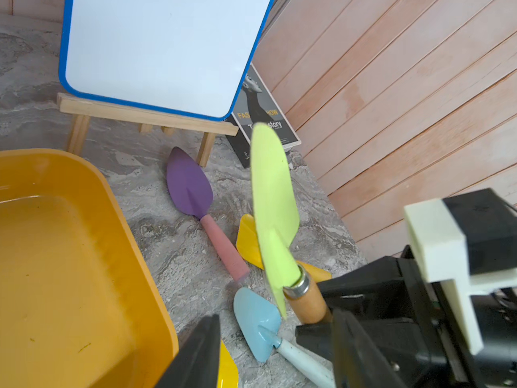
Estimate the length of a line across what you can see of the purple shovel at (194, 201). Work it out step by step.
True size ≈ 18.3 cm
Edge pixels: (171, 150), (226, 268)
Apparent size = √((226 − 171)² + (268 − 150)²) = 130 px
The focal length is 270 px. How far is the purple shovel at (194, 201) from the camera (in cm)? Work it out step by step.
Depth = focal length × true size ÷ apparent size = 270 × 18.3 ÷ 130 = 38.0 cm
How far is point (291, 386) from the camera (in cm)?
37.0
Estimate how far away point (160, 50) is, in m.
0.304
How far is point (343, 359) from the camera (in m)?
0.082
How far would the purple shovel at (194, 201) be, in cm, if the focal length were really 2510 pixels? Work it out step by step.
Depth = focal length × true size ÷ apparent size = 2510 × 18.3 ÷ 130 = 353.3 cm
